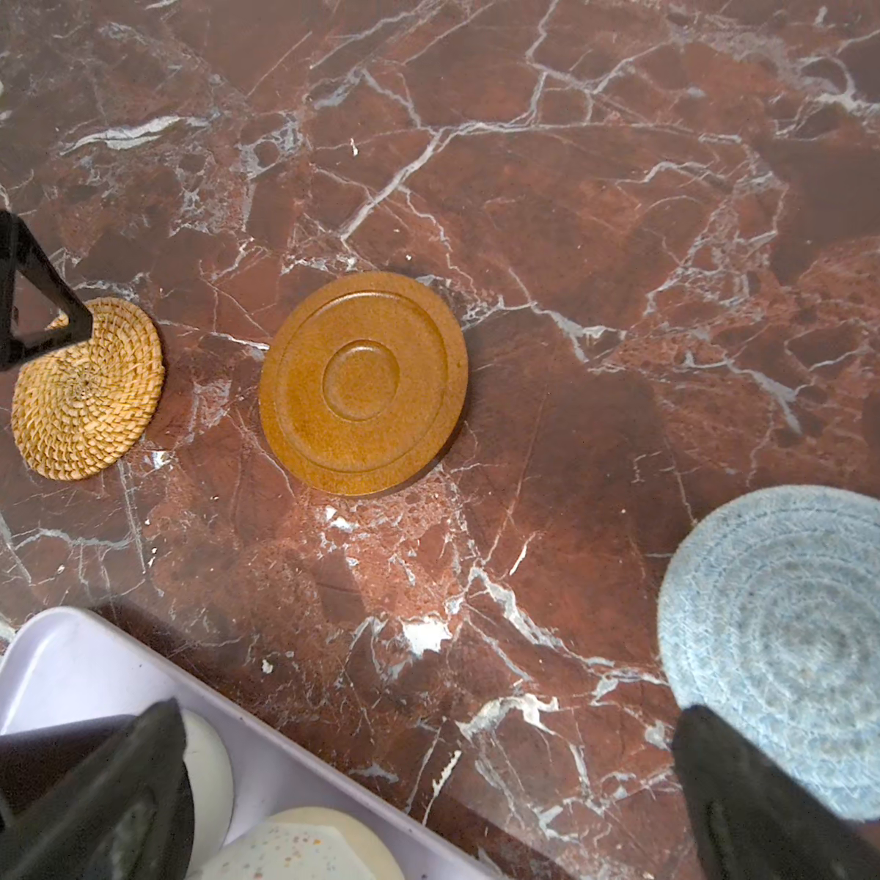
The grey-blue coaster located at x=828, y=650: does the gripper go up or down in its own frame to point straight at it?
Down
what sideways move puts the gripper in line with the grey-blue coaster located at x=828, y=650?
14.9 cm right
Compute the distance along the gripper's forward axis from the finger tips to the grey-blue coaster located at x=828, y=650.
Roughly 6.5 cm
